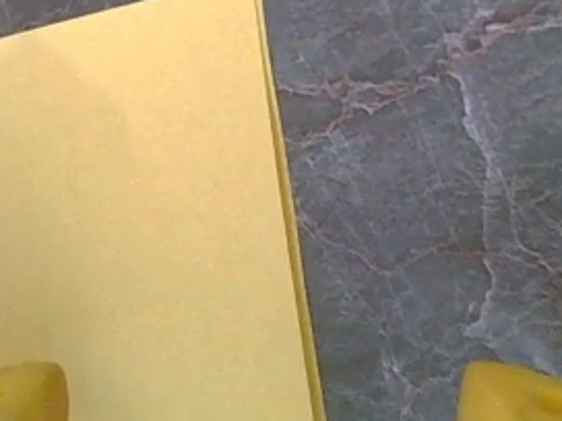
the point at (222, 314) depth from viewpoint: 156 mm
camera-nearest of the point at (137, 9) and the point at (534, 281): The point at (534, 281)
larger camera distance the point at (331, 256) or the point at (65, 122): The point at (65, 122)
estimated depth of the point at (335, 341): 141 mm
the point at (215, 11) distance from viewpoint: 144 mm
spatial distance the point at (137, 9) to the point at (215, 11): 21 mm
